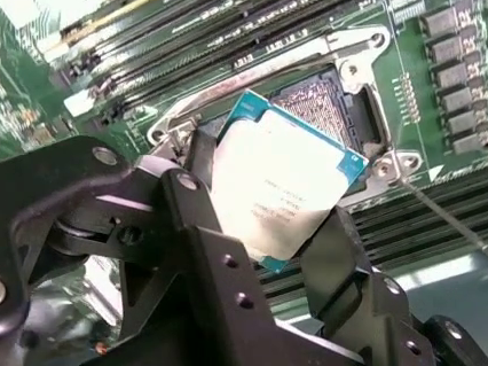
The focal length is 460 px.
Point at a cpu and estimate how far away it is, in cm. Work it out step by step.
Location: (285, 183)
Endpoints: (214, 151), (325, 218)
Span in the image = sqrt((325 - 214)**2 + (218 - 151)**2) = 130 px
Real span ~ 4.4 cm
Distance = focal length * real span / span in the image = 460 * 4.4 / 130 = 15.6 cm
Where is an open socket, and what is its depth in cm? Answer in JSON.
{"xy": [319, 93], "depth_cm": 17.9}
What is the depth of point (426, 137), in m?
0.192
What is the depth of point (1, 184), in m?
0.084
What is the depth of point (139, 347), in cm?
7.2
